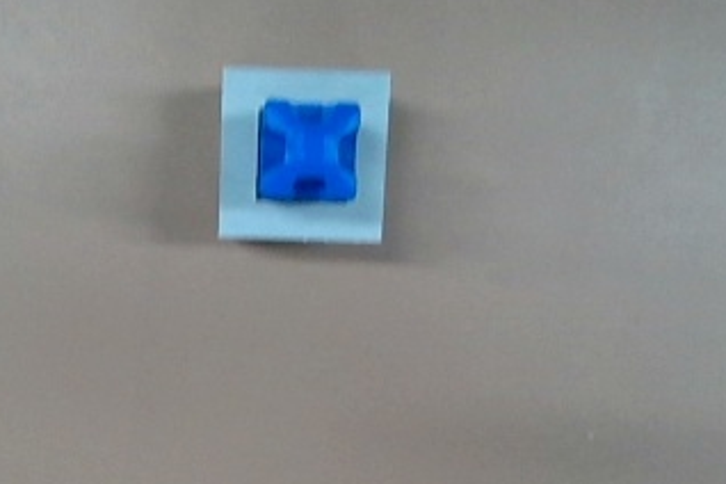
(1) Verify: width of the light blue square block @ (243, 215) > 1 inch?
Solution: yes
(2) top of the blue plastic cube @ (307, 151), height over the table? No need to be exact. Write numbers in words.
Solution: six inches
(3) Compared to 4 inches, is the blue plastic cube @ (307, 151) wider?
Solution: no
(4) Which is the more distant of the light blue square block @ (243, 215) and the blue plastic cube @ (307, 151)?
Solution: the light blue square block
